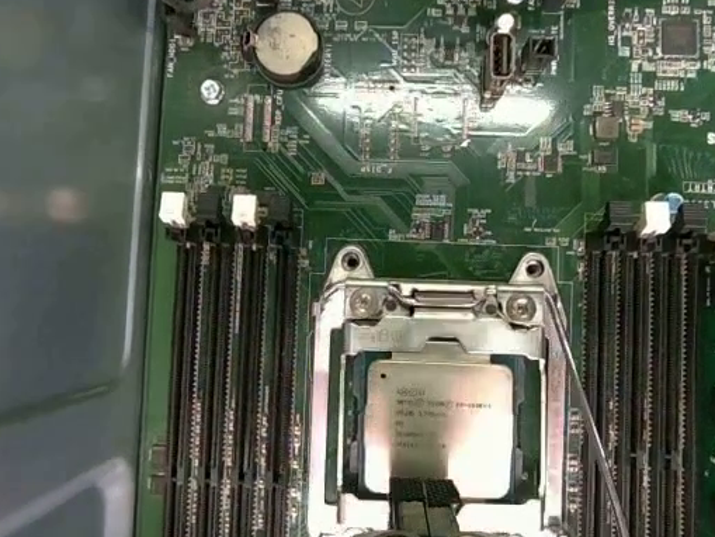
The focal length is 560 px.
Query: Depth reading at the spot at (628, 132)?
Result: about 168 mm
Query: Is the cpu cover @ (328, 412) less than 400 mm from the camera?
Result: yes
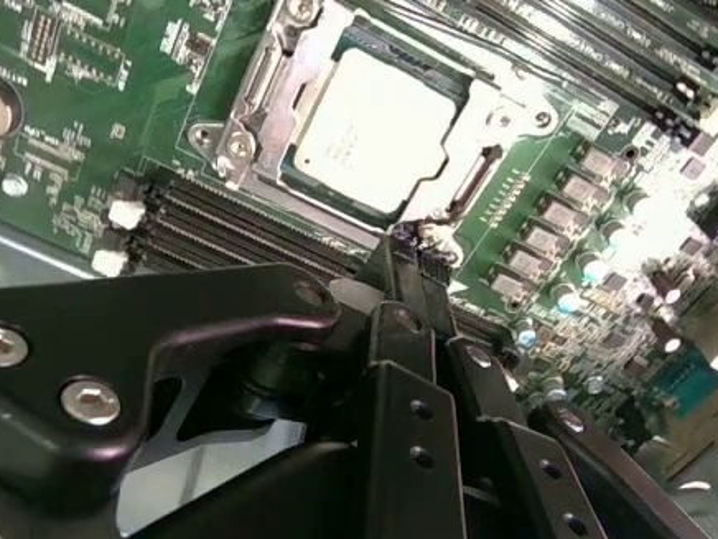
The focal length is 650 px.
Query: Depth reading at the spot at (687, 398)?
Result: about 252 mm
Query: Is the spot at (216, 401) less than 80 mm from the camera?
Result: no
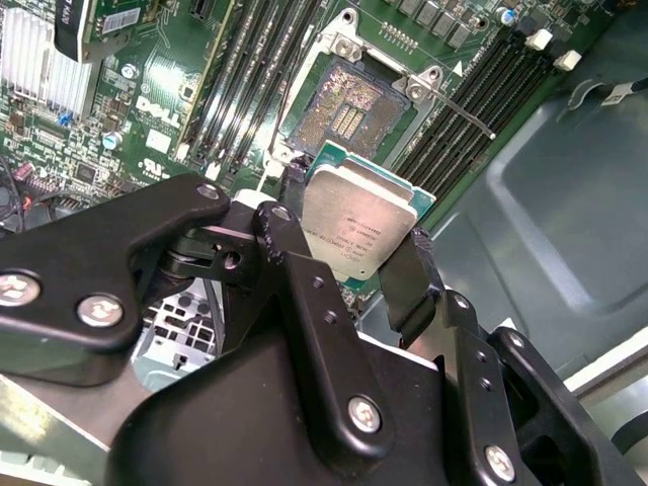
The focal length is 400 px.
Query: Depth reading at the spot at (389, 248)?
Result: about 154 mm
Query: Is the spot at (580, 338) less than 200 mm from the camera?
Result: yes
